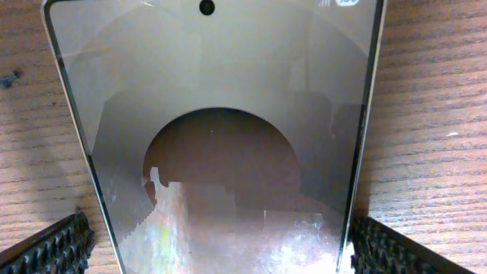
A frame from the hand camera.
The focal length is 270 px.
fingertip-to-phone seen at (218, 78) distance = 2.2 inches
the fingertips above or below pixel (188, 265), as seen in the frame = above
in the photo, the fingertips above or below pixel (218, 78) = below
